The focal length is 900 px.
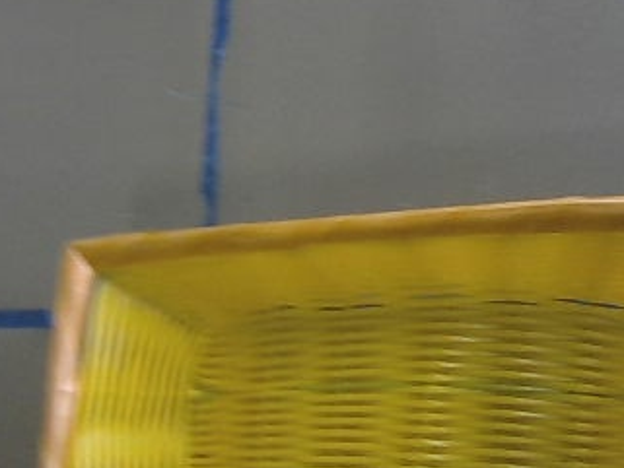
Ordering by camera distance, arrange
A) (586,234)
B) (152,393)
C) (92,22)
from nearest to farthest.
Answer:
(586,234) → (152,393) → (92,22)

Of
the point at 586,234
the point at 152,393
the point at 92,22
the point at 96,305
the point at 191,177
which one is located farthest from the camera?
the point at 92,22

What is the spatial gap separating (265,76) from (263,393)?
14.8 centimetres

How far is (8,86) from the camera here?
18.52 inches

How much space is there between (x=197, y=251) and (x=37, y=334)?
5.47 inches

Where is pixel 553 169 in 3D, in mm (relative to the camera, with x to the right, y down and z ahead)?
(107, -28, 392)

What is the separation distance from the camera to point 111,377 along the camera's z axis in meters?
0.371

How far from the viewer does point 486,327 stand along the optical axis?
37.5 cm

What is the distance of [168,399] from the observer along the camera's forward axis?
399mm

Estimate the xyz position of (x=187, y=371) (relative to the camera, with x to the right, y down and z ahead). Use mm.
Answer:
(-54, 60, 408)

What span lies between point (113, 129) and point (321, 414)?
0.174 m

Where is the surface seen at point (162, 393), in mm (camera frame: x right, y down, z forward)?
(-63, 67, 397)

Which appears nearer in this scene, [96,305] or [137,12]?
[96,305]

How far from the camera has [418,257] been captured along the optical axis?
1.115 ft

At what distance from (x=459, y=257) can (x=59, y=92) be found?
236 mm

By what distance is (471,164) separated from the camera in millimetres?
402

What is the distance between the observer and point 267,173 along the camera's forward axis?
425mm

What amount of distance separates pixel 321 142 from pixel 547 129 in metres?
0.104

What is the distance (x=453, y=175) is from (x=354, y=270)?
0.077 m

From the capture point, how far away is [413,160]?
1.339 feet

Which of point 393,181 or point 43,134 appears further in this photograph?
point 43,134

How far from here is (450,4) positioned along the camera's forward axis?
0.413 m

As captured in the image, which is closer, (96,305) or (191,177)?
(96,305)
